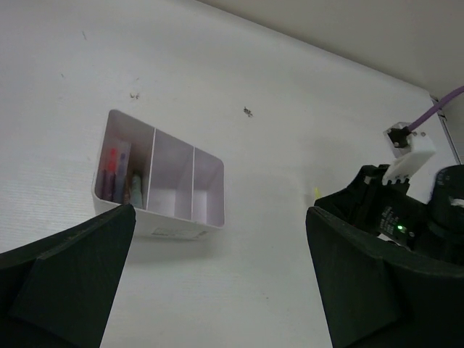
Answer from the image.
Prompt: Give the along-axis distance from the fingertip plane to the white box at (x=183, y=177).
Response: The fingertips would come level with the white box at (x=183, y=177) after a forward move of 5.8 inches.

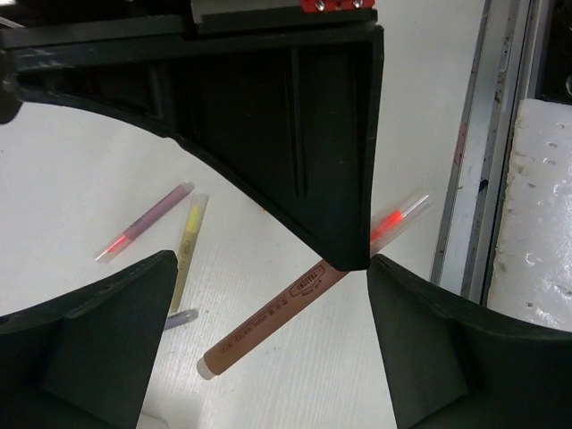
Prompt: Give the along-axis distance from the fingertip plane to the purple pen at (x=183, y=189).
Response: The fingertips would come level with the purple pen at (x=183, y=189) after a forward move of 6.6 inches.

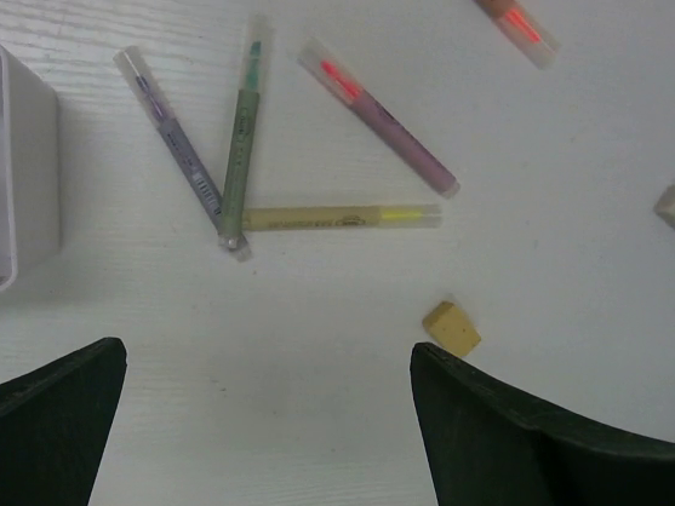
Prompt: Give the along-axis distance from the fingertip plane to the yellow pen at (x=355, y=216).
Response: The fingertips would come level with the yellow pen at (x=355, y=216) after a forward move of 5.1 inches.

